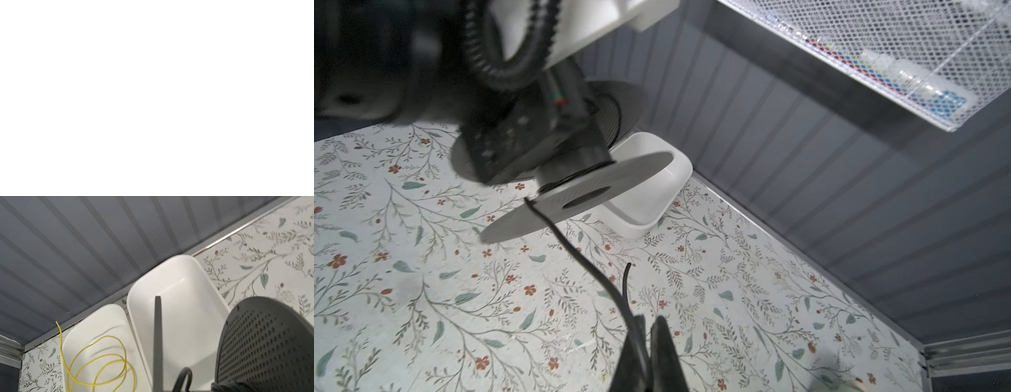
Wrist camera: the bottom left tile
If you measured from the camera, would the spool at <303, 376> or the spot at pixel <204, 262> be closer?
The spool at <303, 376>.
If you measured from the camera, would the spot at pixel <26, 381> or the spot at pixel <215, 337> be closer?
The spot at pixel <215, 337>.
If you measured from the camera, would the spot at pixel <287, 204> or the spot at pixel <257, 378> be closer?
The spot at pixel <257, 378>.
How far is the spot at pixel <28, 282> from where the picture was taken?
0.51m.
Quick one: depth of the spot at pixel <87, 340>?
0.49m.
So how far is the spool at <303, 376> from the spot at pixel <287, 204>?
0.49m.
